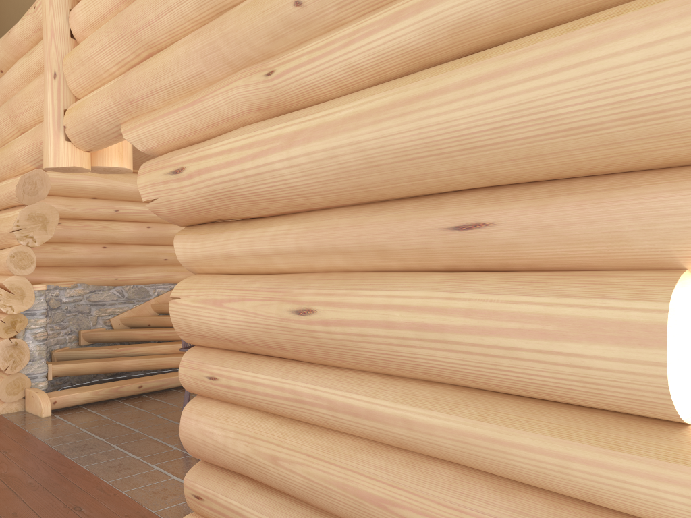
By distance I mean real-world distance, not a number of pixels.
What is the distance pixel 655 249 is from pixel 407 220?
971 millimetres

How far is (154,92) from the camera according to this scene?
13.3 ft

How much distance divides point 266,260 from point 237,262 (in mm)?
292

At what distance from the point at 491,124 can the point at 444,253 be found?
1.84 feet

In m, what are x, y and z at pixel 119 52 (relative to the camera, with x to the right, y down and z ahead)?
(-1.71, -1.56, 4.52)

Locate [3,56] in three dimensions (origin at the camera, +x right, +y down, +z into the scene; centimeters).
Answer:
(-400, -237, 700)

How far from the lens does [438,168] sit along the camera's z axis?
2.28m

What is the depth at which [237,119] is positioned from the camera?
3.43 m

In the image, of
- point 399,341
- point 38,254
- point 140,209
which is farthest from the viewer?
point 140,209

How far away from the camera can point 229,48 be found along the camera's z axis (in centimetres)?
335

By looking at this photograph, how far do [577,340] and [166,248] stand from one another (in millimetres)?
8707

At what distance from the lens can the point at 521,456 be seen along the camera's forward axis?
1994 mm

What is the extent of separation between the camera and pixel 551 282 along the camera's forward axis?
199 centimetres

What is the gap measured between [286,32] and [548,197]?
1.66 m

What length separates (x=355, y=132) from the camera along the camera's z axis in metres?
2.48

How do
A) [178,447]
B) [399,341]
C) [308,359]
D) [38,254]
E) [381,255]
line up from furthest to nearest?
[38,254], [178,447], [308,359], [381,255], [399,341]

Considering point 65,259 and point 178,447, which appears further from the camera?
point 65,259

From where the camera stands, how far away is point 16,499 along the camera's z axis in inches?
172

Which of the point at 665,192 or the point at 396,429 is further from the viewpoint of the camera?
the point at 396,429

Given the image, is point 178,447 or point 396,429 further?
point 178,447

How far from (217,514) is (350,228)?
1.90 m

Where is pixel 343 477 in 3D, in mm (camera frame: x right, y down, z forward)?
(-7, 945, 2591)

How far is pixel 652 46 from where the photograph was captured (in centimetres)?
164
